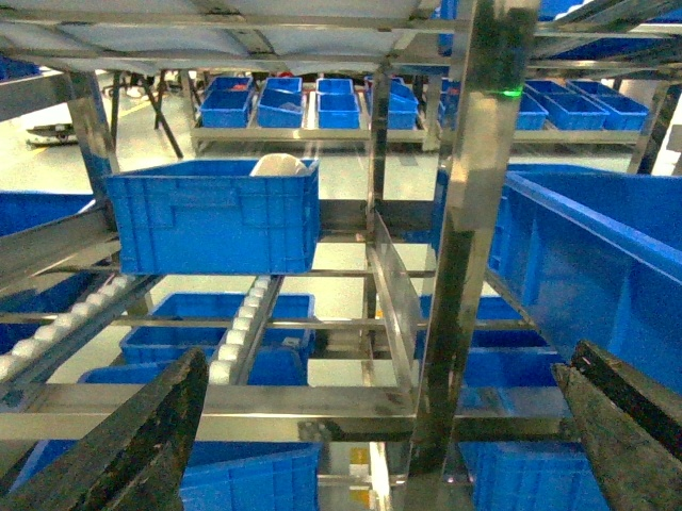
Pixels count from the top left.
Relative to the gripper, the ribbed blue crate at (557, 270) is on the right.
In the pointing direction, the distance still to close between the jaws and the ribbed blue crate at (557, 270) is 340 mm.
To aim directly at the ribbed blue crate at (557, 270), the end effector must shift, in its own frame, down.
